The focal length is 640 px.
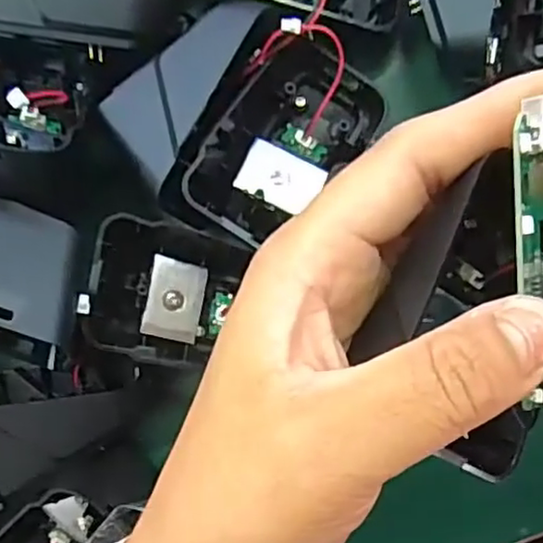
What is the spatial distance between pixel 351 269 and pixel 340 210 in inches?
0.50

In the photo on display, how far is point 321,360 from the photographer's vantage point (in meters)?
0.134

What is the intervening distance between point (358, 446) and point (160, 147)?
5.28 inches

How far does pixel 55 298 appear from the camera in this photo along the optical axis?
0.670 ft

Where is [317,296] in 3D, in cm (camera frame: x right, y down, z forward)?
(1.1, 0.6, 14.0)

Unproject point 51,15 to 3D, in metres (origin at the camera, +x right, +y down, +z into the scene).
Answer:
(-0.064, -0.073, 0.228)

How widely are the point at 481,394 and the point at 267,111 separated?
153 millimetres

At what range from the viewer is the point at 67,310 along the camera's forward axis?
0.205 meters

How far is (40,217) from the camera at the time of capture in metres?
0.215

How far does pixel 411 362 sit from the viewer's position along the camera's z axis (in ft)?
0.383

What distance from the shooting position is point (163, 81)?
22.1 cm

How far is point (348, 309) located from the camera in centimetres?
14.9

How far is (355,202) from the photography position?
145 mm

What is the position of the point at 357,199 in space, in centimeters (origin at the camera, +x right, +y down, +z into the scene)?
(2.0, -1.4, 14.6)

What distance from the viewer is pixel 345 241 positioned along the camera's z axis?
0.472ft

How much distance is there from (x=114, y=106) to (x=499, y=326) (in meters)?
0.153
